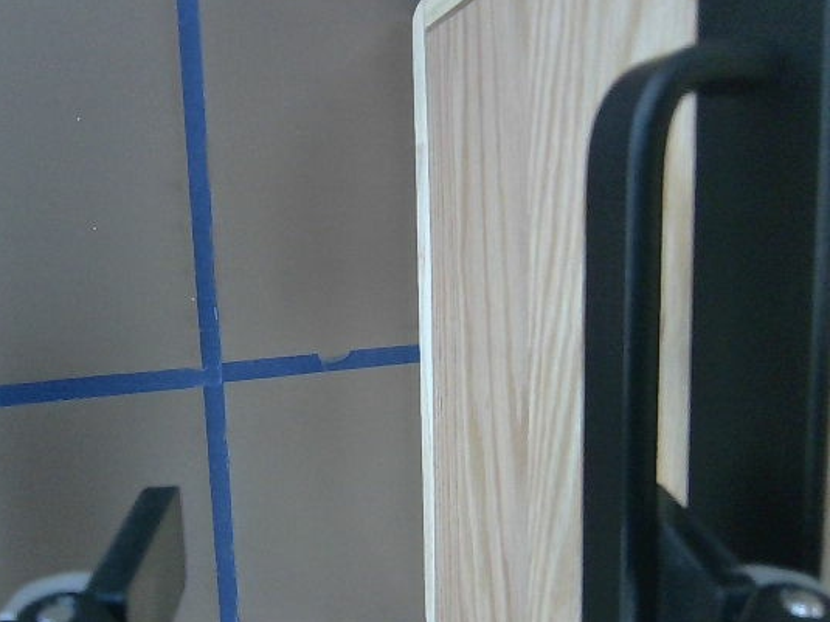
Compute the x-y correction (gripper frame, no approach) needed to point the gripper at the handle at <613, 425>. Use cm.

right 3.6 and up 2.8

